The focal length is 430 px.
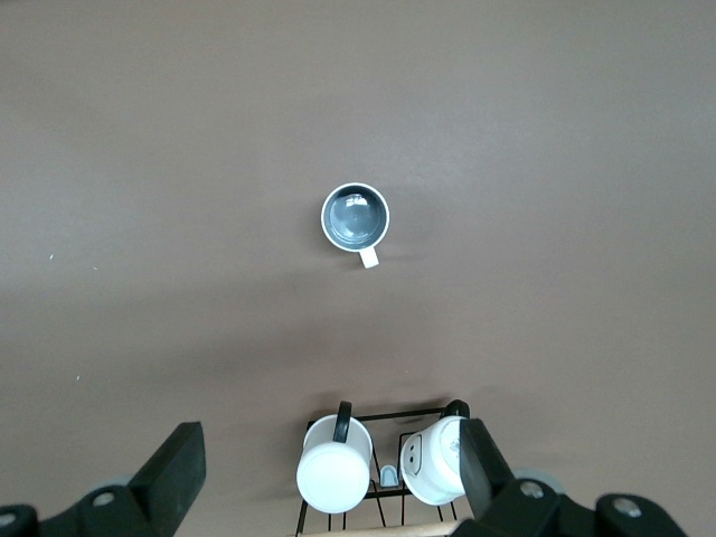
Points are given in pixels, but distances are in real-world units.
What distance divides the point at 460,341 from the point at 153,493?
0.56 metres

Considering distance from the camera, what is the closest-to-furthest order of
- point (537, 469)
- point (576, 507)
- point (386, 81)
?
point (576, 507)
point (386, 81)
point (537, 469)

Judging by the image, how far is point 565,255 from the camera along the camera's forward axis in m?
0.62

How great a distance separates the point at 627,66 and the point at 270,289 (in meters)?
0.58

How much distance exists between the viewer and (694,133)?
0.59 metres

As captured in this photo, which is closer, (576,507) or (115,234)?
(576,507)

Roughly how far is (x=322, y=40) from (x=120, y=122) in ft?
0.98

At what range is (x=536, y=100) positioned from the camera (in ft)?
1.92

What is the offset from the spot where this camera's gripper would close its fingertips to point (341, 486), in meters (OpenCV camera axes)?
(-0.012, 0.197, 0.349)

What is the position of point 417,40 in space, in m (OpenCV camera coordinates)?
(0.076, -0.307, 0.575)

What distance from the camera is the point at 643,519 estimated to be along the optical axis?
91 millimetres

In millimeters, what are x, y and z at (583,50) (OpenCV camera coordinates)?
(299, -295, 576)

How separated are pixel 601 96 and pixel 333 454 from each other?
58.5 cm

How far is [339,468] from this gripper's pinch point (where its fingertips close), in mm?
389

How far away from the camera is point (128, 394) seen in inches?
25.67

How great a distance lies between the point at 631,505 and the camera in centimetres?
9.4

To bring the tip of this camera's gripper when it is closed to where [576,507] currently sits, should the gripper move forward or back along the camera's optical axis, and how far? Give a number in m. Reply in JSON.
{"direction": "back", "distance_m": 0.058}

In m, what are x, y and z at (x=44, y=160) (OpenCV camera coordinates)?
(-0.444, -0.154, 0.601)

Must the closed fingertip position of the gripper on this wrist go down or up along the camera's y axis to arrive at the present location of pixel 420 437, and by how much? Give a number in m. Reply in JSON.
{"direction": "down", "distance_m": 0.156}

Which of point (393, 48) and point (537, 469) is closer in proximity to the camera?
point (393, 48)

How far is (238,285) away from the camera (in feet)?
2.06

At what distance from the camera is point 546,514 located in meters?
0.10

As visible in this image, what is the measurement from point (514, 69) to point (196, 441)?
23.83 inches

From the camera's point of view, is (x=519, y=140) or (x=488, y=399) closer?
(x=519, y=140)

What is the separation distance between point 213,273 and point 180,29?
1.090ft

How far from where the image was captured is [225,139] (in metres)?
0.60

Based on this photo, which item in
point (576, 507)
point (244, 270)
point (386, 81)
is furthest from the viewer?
point (244, 270)
